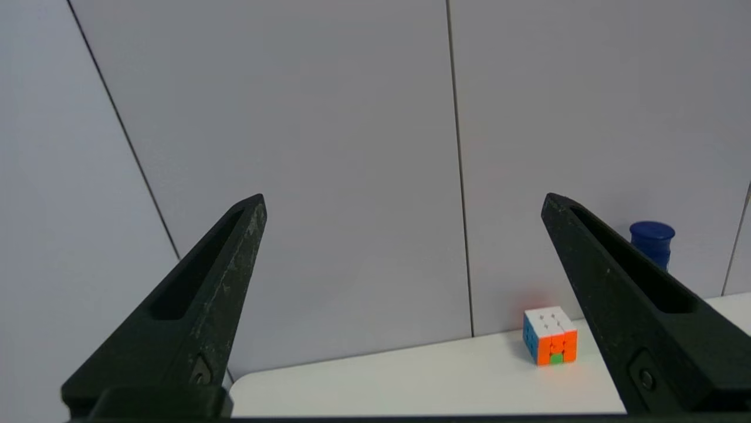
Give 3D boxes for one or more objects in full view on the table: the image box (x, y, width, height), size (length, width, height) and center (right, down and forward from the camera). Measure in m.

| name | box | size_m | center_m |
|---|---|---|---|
| rubik's cube | [523, 307, 54, 58] | [0.064, 0.051, 0.055] | [0.252, 0.187, 0.551] |

